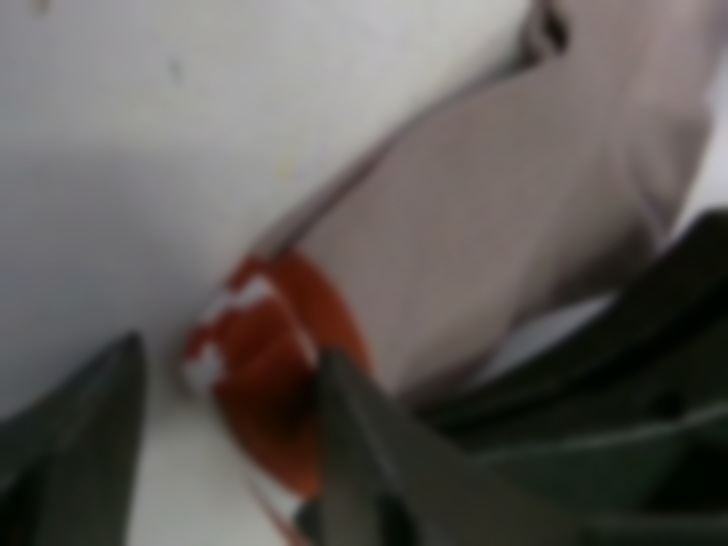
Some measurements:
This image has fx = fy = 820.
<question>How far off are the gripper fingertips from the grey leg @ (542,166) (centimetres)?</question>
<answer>Roughly 10 centimetres.</answer>
